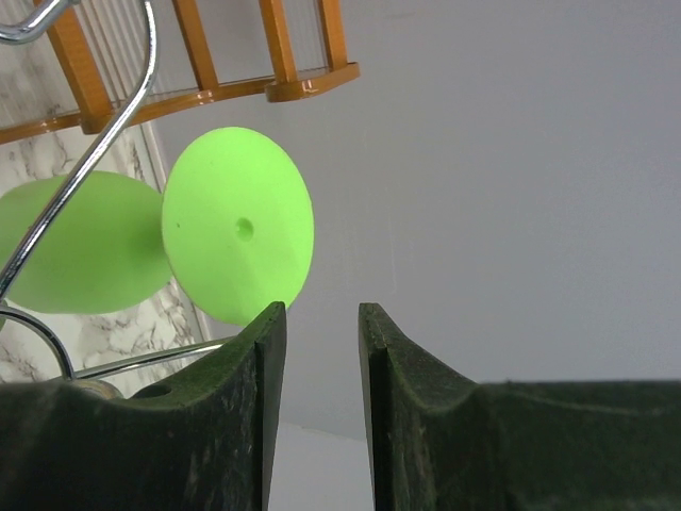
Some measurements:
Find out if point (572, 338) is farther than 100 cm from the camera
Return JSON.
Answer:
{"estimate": false}
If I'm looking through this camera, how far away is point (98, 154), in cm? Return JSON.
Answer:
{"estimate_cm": 11.4}
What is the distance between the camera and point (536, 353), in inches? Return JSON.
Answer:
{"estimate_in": 18.0}
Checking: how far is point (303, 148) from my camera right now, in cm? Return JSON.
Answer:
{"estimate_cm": 46.9}
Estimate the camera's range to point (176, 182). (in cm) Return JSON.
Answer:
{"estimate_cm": 13.5}
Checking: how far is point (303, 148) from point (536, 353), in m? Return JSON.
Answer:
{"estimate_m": 0.344}
